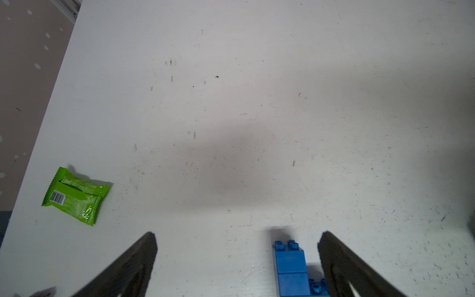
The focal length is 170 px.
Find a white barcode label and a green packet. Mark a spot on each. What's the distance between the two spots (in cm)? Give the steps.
White barcode label: pixel (58, 197), depth ≈ 23.8 cm
Green packet: pixel (75, 195), depth ≈ 23.7 cm
Difference in the image plane ≈ 2.5 cm
Depth difference = 23.8 − 23.7 = 0.1 cm
Straight-line distance = √(difference in the image plane² + depth difference²) = √(2.5² + 0.1²) = 2.5 cm
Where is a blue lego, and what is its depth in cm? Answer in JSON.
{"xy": [296, 285], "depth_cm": 17.3}
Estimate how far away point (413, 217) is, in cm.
21.1
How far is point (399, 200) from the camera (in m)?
0.218
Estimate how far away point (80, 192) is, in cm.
23.9
